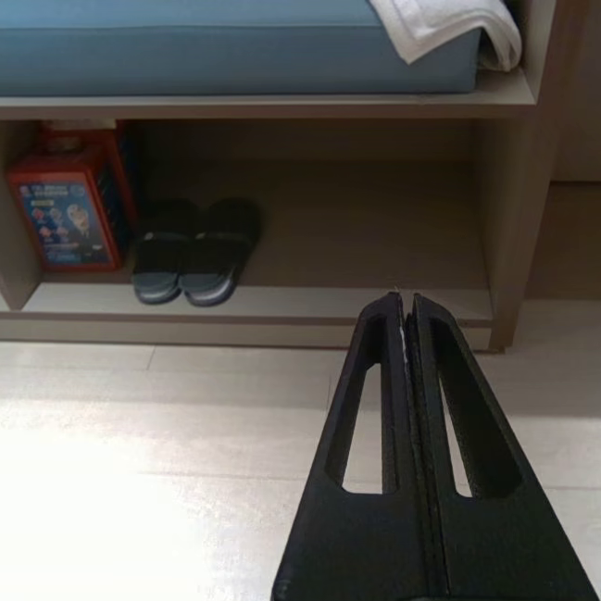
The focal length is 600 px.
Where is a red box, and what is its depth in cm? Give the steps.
Location: (64, 186)
Edges: (50, 151), (97, 270)
Span in pixels = √((97 - 50)² + (270 - 151)²) = 128 px
Real span ≈ 20.4 cm
Depth = focal length × real span / span in pixels = 600 × 20.4 / 128 = 95.6 cm
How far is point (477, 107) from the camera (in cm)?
72.0
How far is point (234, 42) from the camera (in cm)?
70.2
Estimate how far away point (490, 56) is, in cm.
74.2
